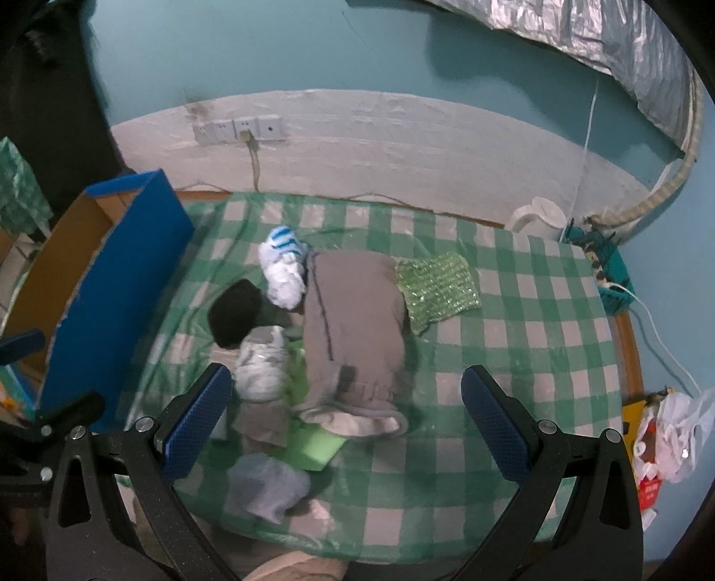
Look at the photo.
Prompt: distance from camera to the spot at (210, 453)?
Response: 20.1 centimeters.

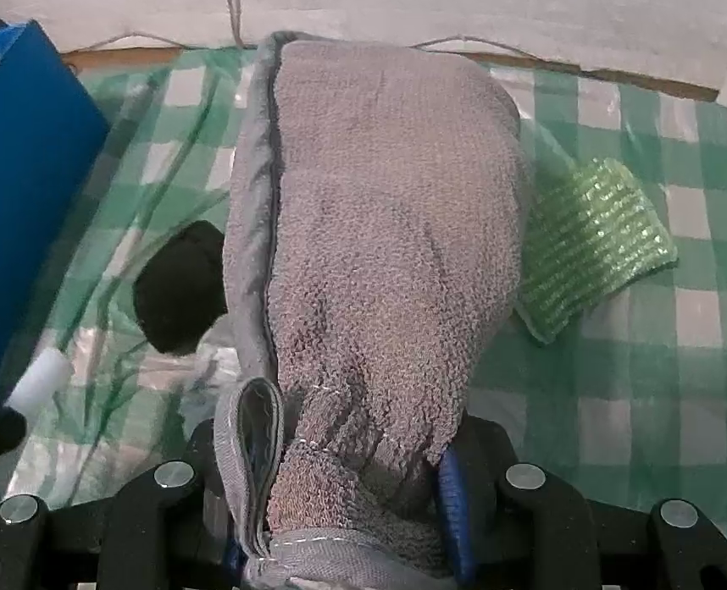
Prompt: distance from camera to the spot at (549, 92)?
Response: 30.9 centimeters.

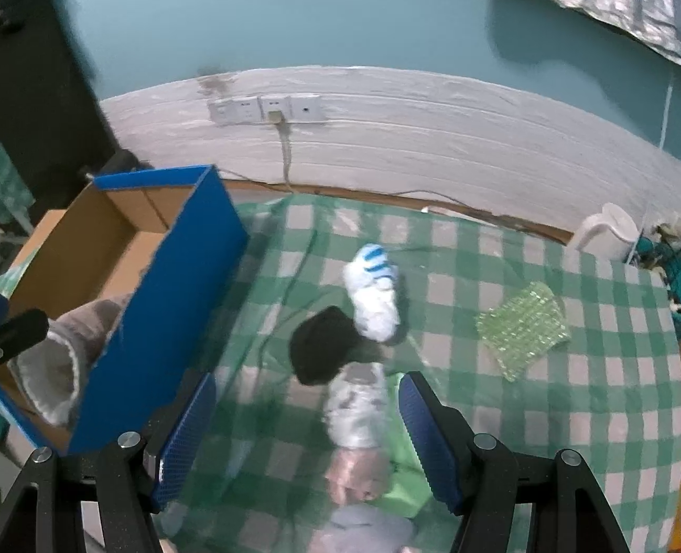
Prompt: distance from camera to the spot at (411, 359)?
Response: 30.1 centimeters.

